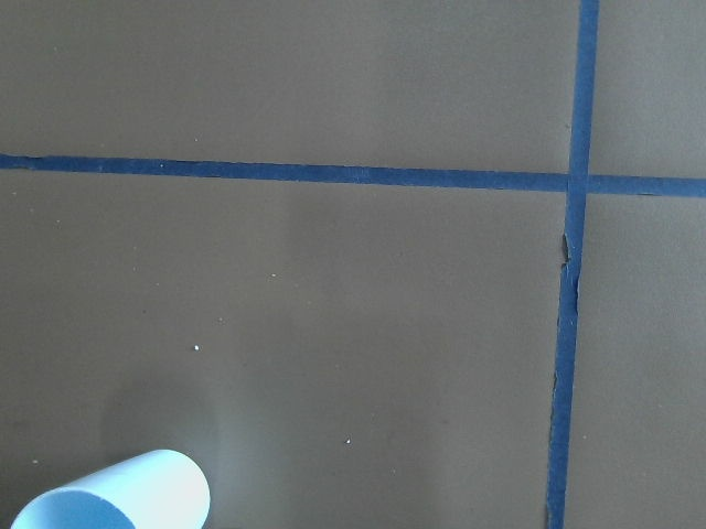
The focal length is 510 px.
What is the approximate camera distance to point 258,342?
307 millimetres

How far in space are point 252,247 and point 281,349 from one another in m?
0.06

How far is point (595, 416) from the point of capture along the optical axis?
0.28 metres

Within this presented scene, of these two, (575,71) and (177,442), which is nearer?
(575,71)

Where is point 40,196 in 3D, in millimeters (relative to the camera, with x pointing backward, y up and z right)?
(-329, 43, -203)

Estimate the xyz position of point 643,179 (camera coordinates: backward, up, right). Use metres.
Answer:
(-0.276, 0.045, 0.157)

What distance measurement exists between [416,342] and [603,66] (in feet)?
0.60

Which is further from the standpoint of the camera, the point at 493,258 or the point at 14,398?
the point at 14,398

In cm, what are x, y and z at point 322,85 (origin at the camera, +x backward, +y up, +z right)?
(-30.2, 10.5, -1.9)

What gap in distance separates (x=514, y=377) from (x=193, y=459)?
0.20 meters

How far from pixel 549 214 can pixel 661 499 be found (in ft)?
0.54

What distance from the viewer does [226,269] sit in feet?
1.02

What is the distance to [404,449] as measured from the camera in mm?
293

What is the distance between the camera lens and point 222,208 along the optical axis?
0.31m

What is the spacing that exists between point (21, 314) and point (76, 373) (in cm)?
5.4

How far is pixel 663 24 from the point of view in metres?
0.28

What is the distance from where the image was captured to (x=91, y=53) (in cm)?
32.4

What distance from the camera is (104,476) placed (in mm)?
253

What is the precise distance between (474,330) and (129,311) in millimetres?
211

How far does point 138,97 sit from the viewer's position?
319mm
